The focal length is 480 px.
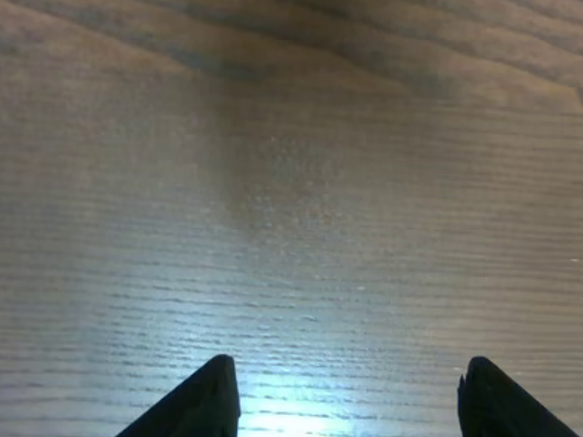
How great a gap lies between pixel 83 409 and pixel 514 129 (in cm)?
21.7

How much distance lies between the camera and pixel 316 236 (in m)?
0.204

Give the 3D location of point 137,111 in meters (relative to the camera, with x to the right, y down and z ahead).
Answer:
(-0.060, -0.042, 0.196)

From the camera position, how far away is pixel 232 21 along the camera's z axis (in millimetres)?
194

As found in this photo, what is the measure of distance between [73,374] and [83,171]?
8.2 centimetres

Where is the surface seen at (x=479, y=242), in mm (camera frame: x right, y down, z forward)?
(84, 11, 208)

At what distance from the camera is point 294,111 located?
199 mm

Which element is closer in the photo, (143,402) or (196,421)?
(196,421)

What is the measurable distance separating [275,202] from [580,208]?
0.460 ft

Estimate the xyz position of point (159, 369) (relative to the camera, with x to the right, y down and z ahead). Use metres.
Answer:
(-0.054, 0.062, 0.206)

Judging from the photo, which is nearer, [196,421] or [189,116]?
[196,421]

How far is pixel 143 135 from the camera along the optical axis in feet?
0.645

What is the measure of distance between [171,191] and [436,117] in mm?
115

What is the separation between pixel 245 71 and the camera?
0.196 m

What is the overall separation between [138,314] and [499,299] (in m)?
0.156

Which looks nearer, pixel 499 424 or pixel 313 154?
pixel 499 424

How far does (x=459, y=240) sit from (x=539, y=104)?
0.233ft

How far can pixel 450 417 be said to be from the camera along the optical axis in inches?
8.48

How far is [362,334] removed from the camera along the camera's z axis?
8.24 inches

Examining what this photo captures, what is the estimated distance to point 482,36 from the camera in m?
0.199

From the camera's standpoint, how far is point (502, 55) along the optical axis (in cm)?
20.1
